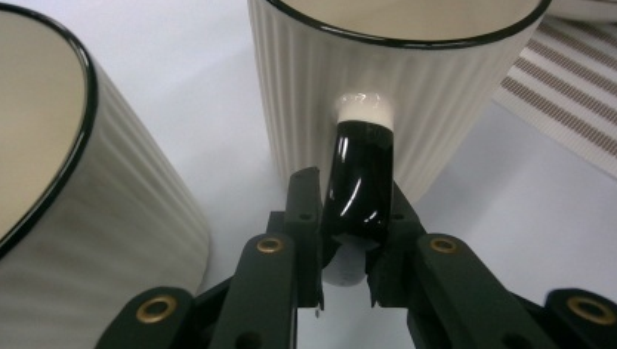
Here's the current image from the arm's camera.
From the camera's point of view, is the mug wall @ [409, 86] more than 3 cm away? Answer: yep
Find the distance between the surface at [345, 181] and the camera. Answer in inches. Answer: about 2.9 in
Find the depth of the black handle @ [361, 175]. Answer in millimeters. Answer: about 74 mm
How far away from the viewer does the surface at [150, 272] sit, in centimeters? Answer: about 9.8 cm
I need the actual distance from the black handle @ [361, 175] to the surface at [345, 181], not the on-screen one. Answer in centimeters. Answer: about 0.4 cm
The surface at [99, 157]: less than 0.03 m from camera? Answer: nope
